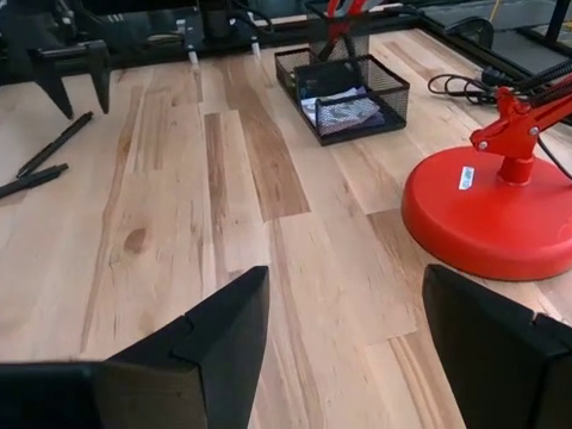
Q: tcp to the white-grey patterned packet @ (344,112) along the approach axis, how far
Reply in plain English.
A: 34.3 cm from the fingertips.
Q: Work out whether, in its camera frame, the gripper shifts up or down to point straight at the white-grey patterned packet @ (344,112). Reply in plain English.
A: Up, in the image.
